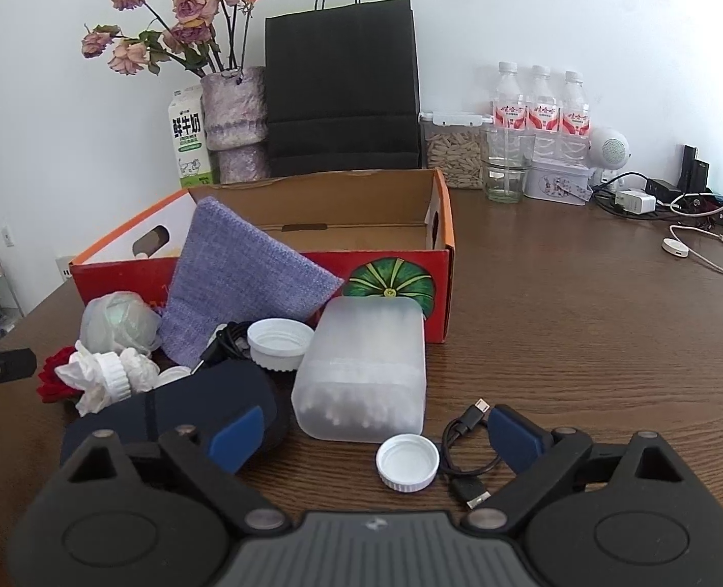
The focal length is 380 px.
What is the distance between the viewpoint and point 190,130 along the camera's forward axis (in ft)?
2.088

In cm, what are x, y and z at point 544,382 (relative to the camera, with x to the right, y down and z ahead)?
(11.4, 5.5, 21.2)

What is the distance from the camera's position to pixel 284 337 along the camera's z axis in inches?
8.76

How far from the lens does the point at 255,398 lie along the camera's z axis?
0.613ft

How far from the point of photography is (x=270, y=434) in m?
0.171

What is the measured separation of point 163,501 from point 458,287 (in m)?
0.295

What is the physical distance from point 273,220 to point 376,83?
0.277 meters

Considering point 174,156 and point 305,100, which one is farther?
point 174,156

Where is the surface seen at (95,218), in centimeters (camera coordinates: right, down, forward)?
(-78.9, -23.4, 90.4)

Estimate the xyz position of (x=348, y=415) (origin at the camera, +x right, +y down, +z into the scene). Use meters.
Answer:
(-0.007, 0.060, 0.180)

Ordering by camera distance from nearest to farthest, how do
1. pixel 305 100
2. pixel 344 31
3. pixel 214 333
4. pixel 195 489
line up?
pixel 195 489 < pixel 214 333 < pixel 344 31 < pixel 305 100

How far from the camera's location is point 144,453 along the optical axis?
7.5 centimetres

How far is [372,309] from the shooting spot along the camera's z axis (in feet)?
0.725

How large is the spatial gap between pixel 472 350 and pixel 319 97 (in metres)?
0.501

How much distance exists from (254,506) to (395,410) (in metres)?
0.123

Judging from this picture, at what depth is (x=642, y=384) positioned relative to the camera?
19.6cm

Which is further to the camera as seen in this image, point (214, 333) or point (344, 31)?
point (344, 31)

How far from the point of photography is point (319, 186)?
0.434 meters

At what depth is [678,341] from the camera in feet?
0.741

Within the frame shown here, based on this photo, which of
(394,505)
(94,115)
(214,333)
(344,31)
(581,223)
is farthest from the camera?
(94,115)

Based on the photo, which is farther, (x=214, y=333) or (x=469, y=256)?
(x=469, y=256)

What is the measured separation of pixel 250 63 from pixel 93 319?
24.68 inches

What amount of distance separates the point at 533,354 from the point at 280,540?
22.8 cm
